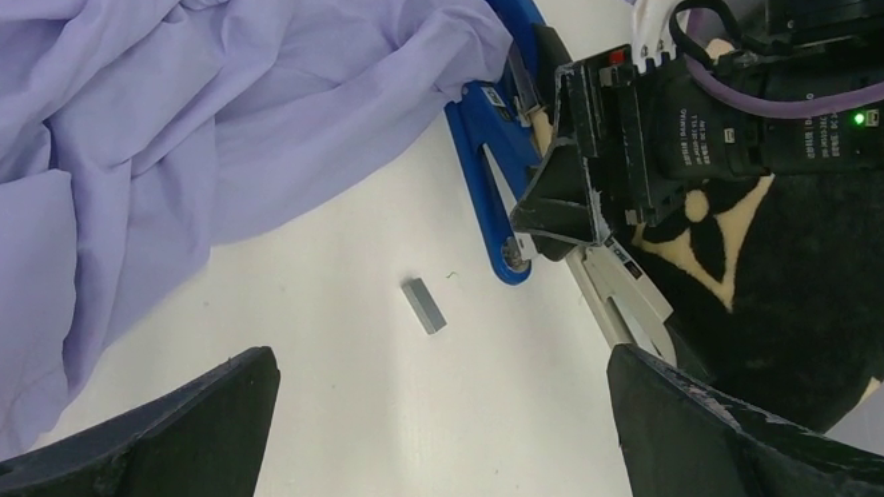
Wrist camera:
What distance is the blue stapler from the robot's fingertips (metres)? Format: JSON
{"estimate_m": 0.305}
